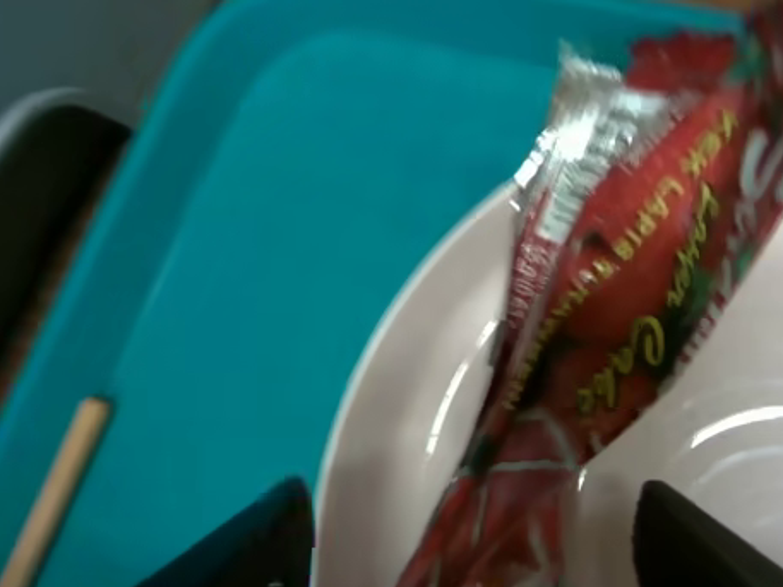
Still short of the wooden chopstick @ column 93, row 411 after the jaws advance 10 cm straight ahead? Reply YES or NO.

NO

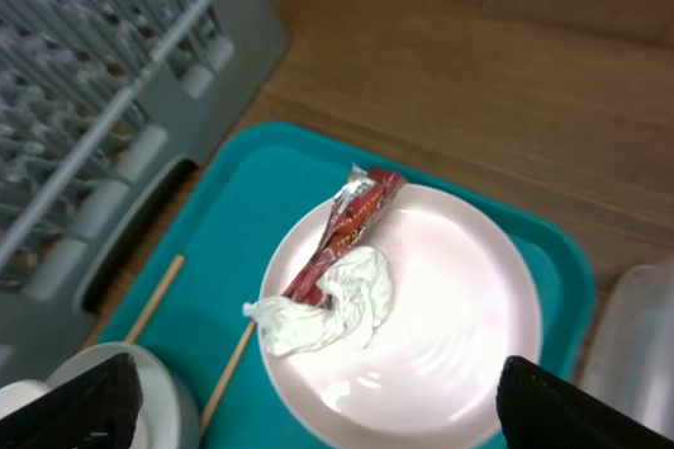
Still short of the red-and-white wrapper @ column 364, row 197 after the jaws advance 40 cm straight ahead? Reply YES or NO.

NO

